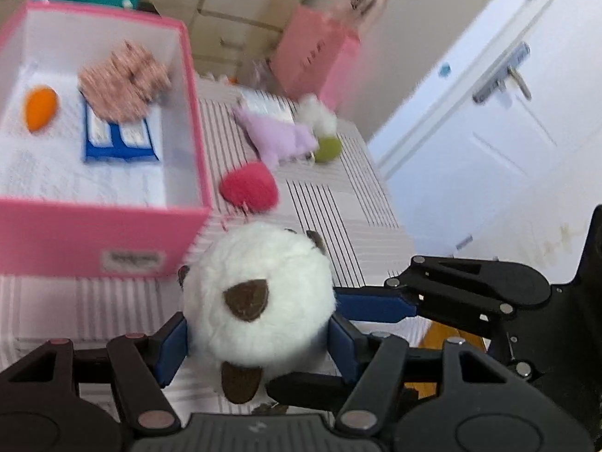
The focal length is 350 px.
How wide must the gripper open to fit around the red pompom?
0.057 m.
Estimate the white plush at pixel column 285, row 340's real width, not how big it looks in the image.
0.062 m.
Next, the distance between the white plush at pixel column 285, row 340 and the red pompom at pixel column 249, row 187.
0.262 m.
Compare the purple plush at pixel column 278, row 139 with the white plush at pixel column 285, row 340: which one is closer to the camera?
The white plush.
Which object, the green ball or the red pompom, has more distance to the camera?
The green ball.
